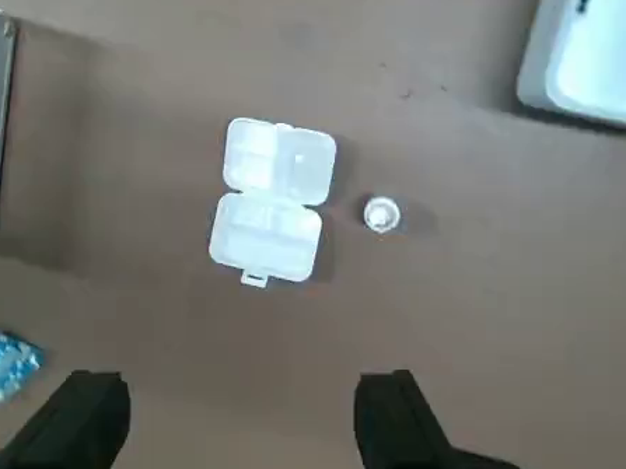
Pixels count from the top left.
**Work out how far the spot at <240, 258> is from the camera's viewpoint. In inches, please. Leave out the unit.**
22.2

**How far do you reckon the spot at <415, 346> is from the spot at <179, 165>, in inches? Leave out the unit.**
12.4

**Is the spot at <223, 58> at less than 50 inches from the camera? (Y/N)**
Y

